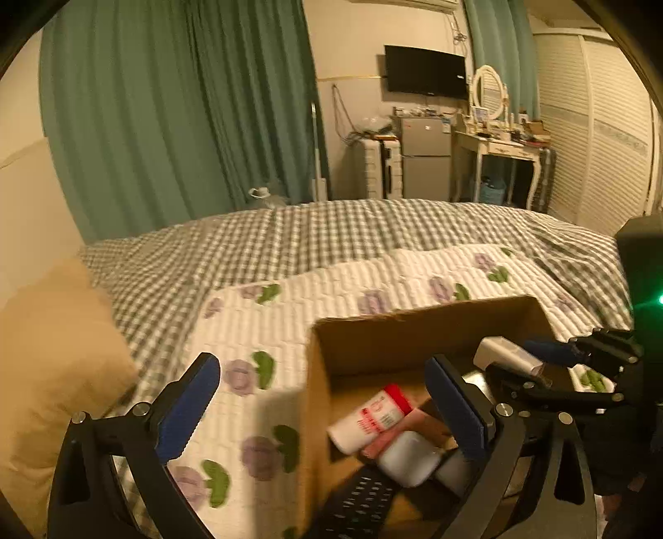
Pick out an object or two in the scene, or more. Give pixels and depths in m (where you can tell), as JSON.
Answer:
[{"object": "tan pillow", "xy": [50, 365]}, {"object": "cardboard box", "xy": [398, 332], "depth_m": 0.209}, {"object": "black remote control", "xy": [361, 502], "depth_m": 0.134}, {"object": "white rounded case", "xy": [408, 458], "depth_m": 0.173}, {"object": "red cap", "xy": [398, 399], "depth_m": 0.207}]

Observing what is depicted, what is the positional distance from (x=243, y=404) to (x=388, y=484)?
0.552 ft

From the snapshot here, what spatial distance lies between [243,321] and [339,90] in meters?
2.038

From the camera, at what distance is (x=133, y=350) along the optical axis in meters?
0.228

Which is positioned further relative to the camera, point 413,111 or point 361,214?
point 413,111

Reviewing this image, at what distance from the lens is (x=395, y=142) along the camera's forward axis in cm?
149.3

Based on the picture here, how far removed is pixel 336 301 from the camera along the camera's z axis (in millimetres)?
342

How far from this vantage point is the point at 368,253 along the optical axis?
0.399 meters

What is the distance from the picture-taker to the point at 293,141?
75.05 inches

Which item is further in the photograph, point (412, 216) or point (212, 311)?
point (412, 216)

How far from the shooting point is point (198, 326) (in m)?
0.308

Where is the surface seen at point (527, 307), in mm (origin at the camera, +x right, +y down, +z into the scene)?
(199, 22, 186)

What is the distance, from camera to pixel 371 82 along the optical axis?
1.528m

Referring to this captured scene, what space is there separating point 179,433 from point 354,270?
329 millimetres

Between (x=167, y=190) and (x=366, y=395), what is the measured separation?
1436 millimetres

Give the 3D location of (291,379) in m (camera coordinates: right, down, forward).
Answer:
(-0.033, 0.107, 0.270)

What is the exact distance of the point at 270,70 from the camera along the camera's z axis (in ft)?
4.853

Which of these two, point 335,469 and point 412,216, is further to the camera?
point 412,216
